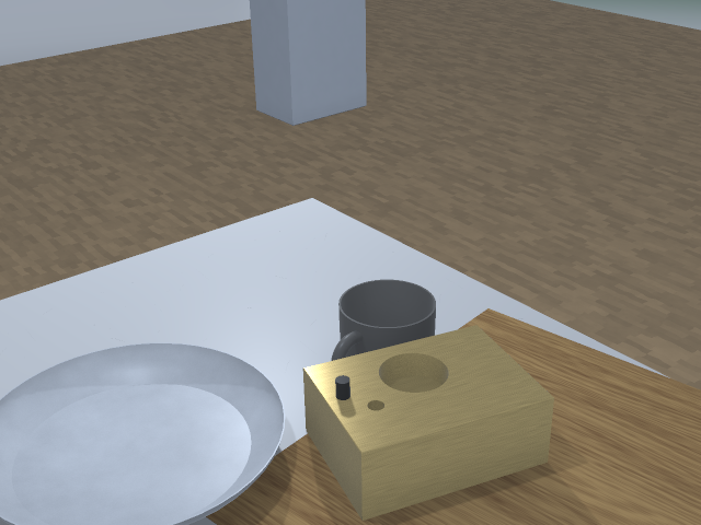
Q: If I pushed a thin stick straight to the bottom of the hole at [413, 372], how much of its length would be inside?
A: 0.020 m
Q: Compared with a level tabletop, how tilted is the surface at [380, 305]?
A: 89°
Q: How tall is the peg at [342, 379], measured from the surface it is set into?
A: 0.014 m
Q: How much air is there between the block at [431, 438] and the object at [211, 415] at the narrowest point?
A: 0.016 m
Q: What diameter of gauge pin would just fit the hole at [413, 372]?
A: 0.049 m
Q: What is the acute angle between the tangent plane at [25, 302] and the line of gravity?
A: 90°
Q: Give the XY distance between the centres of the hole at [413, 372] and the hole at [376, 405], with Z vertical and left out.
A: 0.048 m
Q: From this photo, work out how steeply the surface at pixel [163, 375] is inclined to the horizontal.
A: 30°
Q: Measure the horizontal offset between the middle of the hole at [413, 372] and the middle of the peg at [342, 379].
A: 0.057 m
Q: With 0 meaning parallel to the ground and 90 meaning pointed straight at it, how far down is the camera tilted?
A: 28°
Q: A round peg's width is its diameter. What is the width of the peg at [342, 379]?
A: 0.010 m
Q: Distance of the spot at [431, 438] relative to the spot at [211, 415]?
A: 0.185 m
